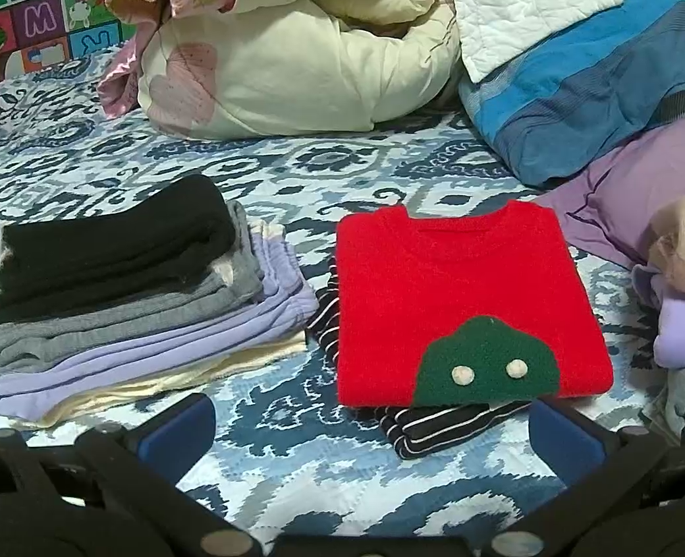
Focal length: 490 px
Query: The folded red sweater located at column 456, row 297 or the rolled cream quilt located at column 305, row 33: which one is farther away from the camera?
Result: the rolled cream quilt
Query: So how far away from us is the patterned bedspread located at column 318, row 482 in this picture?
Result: 314 millimetres
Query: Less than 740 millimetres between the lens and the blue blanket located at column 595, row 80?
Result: yes
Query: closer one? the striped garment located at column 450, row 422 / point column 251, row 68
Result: the striped garment located at column 450, row 422
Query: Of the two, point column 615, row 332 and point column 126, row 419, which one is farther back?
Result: point column 615, row 332
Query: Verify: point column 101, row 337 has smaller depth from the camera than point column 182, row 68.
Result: yes
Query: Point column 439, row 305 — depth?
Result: 348 millimetres
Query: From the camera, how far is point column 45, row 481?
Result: 66 millimetres
